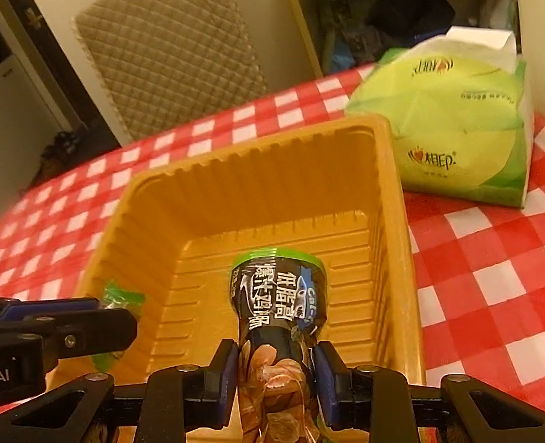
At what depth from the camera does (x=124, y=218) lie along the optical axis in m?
0.309

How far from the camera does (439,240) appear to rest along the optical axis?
267mm

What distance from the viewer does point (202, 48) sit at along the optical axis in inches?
39.76

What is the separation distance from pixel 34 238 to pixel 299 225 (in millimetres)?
368

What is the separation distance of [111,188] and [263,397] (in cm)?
43.3

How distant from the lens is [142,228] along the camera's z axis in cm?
32.0

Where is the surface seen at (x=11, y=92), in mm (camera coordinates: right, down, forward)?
(-1834, -946, 2393)

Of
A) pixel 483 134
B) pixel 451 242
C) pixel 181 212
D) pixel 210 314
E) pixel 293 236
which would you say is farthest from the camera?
pixel 181 212

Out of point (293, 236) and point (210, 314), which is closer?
point (210, 314)

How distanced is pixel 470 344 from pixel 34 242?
500 millimetres

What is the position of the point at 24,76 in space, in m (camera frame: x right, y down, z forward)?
(-1.835, -1.114, 2.539)

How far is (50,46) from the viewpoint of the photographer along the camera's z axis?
103.16 inches

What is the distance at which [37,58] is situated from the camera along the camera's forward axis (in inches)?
103.26

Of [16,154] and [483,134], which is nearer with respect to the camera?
[483,134]

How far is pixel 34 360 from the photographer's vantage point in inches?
4.09

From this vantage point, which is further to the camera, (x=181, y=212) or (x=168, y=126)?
(x=168, y=126)

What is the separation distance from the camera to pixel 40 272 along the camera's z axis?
16.25 inches

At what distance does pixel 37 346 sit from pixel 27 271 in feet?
1.278

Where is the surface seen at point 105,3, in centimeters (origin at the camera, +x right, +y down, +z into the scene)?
(-43.8, -58.3, 91.7)

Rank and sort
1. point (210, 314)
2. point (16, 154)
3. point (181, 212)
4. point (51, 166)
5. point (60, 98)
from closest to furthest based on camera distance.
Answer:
point (210, 314), point (181, 212), point (16, 154), point (51, 166), point (60, 98)

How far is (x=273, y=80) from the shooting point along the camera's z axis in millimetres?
1286

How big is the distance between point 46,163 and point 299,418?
299.6 centimetres

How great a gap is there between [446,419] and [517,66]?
263 mm
